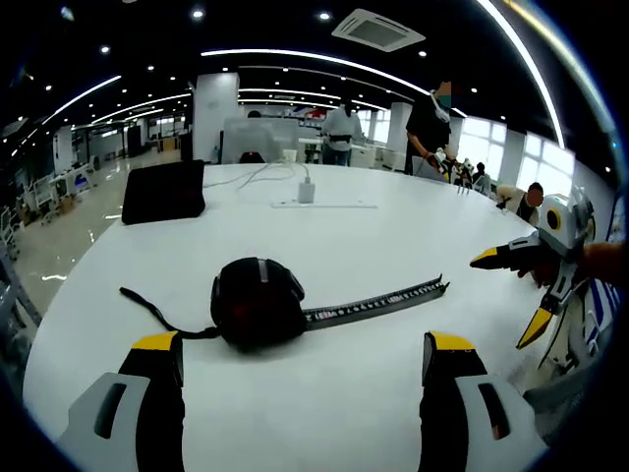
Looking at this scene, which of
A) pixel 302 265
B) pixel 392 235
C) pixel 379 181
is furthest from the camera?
pixel 379 181

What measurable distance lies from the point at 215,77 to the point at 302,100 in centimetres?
265.9

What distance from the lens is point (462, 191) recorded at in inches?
46.53

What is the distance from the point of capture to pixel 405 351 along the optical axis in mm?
197

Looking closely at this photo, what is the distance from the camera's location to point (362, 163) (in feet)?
12.005

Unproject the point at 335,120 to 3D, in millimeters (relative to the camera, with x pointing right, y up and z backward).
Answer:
(392, 1762, -2686)

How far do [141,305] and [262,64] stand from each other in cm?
531.5

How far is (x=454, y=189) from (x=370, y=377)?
150.2cm

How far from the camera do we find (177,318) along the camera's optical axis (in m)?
0.204

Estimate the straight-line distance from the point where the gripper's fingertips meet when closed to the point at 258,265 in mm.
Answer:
86

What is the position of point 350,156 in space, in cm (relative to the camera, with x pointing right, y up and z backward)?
(71.6, 144.3, -335.4)

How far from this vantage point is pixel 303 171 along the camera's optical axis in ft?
2.972

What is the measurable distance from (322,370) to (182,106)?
615.1 cm

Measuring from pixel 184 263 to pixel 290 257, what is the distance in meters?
0.179

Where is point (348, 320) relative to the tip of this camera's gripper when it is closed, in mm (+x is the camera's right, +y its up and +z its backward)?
(43, -36, -117)

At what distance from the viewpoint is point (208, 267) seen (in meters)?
0.294

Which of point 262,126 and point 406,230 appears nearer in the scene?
point 406,230

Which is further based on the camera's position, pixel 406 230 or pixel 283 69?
pixel 283 69

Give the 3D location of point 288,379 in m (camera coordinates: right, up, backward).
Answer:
(-0.020, -0.134, -0.168)

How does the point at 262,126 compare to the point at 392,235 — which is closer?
the point at 392,235

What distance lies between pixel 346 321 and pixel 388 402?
11.1 centimetres

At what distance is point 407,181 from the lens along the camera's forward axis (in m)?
1.060

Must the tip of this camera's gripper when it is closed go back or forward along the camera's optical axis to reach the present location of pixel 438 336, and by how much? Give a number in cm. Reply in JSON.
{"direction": "back", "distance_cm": 2.3}

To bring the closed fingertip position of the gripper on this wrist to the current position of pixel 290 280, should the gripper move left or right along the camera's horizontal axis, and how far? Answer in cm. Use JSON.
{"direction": "left", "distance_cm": 2.0}

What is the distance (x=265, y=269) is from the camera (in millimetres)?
175

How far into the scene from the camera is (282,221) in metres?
0.450

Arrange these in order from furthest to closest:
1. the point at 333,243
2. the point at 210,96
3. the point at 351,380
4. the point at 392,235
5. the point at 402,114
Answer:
the point at 402,114
the point at 210,96
the point at 392,235
the point at 333,243
the point at 351,380
